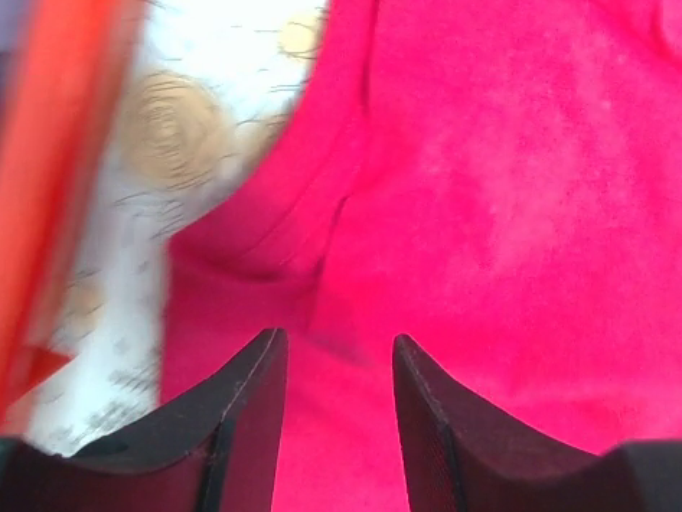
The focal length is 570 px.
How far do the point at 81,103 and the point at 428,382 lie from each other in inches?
3.67

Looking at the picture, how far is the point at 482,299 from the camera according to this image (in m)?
0.198

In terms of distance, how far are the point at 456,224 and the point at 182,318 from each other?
0.331ft

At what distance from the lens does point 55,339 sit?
0.198 m

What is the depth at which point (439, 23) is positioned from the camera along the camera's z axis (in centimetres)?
18.6

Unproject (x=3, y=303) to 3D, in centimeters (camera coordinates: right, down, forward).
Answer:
(-7.3, 1.0, 12.1)

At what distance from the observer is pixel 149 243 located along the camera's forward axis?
0.643ft

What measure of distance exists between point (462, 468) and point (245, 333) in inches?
5.50

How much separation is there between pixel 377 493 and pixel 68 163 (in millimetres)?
158

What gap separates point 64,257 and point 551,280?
0.556ft

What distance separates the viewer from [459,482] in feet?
0.223

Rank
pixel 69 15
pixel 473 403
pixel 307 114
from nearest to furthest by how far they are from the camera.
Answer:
pixel 473 403, pixel 69 15, pixel 307 114

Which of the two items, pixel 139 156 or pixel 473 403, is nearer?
pixel 473 403

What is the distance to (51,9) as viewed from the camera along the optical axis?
0.116 m

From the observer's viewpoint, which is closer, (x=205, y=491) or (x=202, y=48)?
(x=205, y=491)

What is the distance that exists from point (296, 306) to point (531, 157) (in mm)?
95

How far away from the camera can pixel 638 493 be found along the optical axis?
33 millimetres

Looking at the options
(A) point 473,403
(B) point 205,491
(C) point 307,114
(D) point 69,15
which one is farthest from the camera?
(C) point 307,114

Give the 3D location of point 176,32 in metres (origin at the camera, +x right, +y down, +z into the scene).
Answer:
(-0.054, -0.074, 0.188)

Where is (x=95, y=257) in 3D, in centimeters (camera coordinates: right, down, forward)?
(-8.5, 0.1, 19.6)

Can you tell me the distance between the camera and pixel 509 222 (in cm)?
19.6

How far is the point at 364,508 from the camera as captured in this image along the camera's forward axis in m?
0.210

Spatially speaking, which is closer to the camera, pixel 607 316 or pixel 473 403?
pixel 473 403
